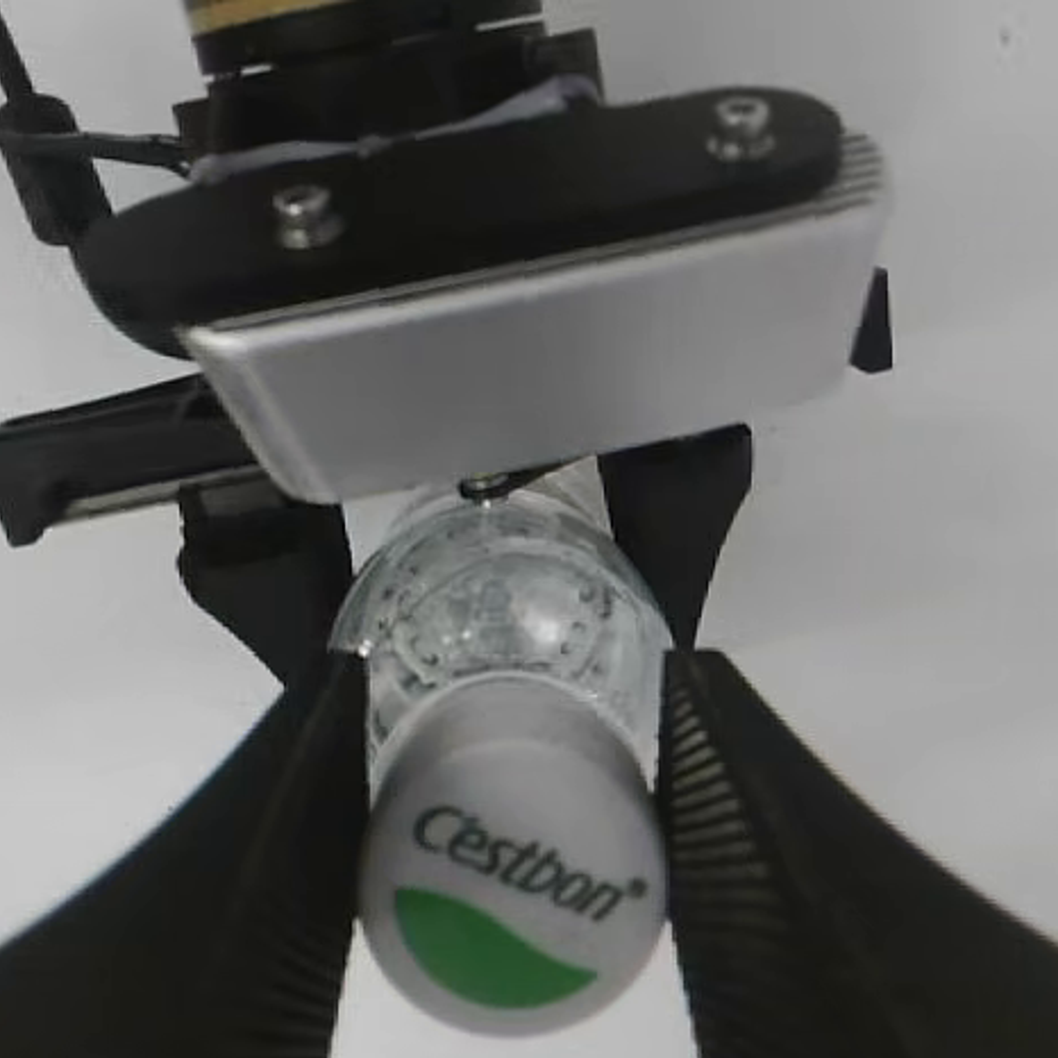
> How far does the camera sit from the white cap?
0.107 m.
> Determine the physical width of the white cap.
0.029 m.
